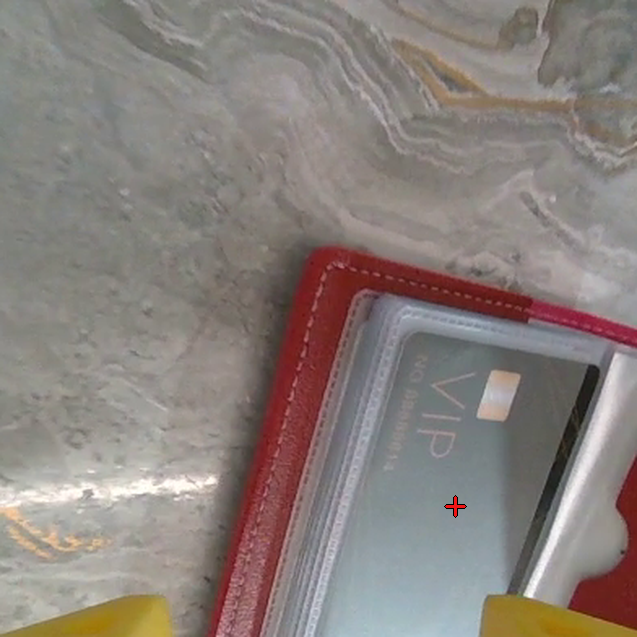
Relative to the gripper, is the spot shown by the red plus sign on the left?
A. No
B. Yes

A

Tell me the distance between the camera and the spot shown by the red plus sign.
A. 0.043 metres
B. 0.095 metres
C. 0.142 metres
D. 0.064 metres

C

